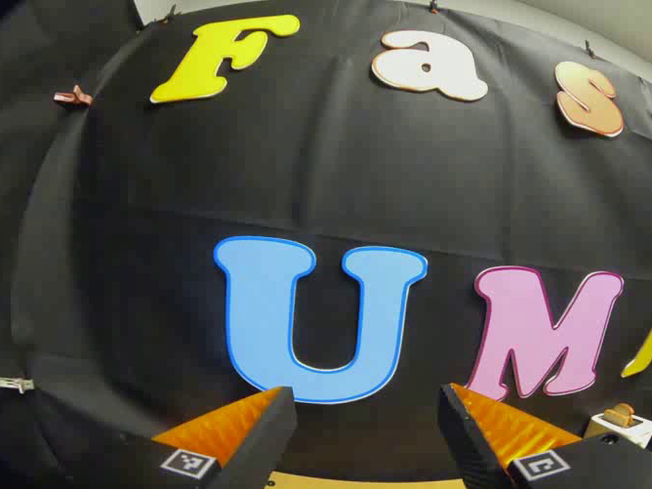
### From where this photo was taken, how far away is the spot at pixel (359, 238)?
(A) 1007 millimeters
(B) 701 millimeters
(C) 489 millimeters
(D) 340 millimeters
(C)

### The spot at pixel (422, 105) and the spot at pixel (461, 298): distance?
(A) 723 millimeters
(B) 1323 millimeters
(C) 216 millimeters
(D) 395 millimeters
(D)

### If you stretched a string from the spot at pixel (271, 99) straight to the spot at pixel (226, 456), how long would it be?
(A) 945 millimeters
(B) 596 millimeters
(B)

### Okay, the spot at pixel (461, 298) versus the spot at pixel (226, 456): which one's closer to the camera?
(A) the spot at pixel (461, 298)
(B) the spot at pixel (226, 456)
(B)

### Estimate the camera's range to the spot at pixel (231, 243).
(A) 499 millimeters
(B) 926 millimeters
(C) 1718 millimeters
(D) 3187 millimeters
(A)

